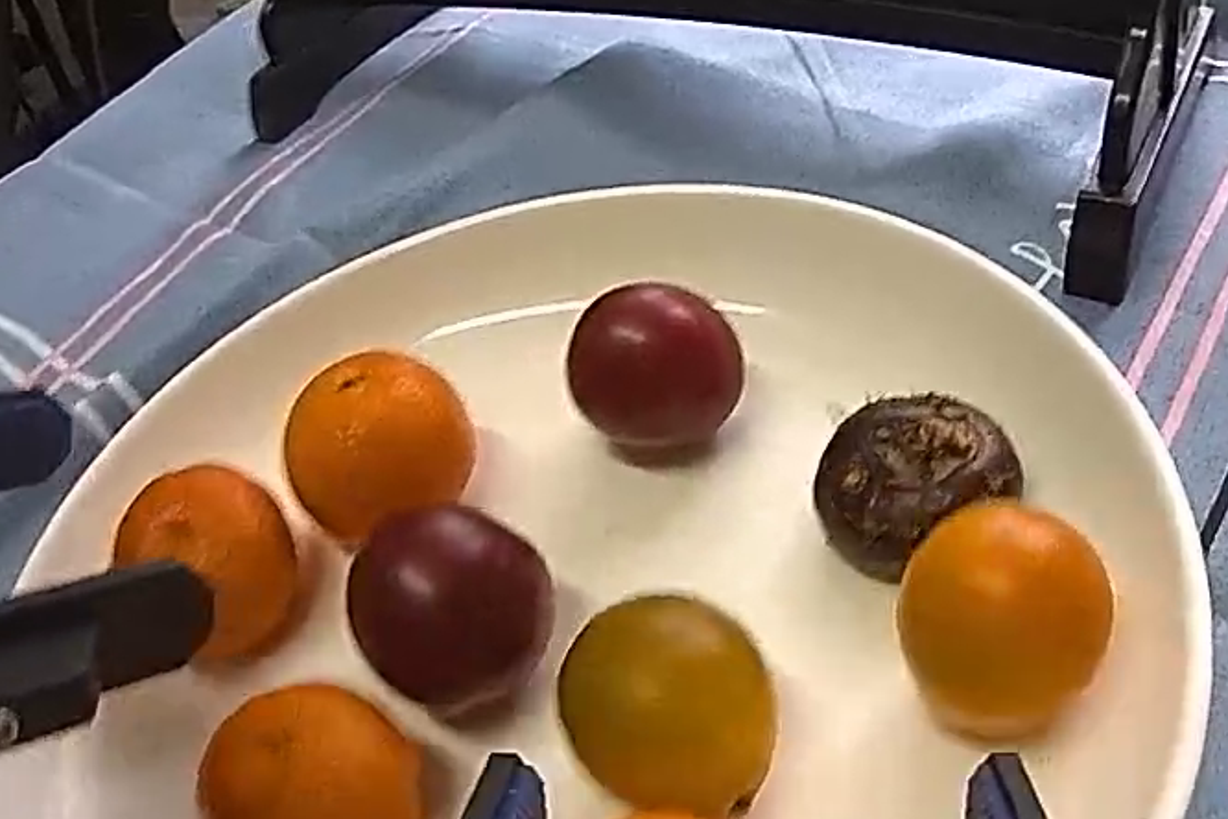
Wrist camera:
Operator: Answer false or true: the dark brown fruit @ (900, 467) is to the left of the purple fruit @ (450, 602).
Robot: false
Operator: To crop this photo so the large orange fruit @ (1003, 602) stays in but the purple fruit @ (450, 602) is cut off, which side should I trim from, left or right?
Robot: left
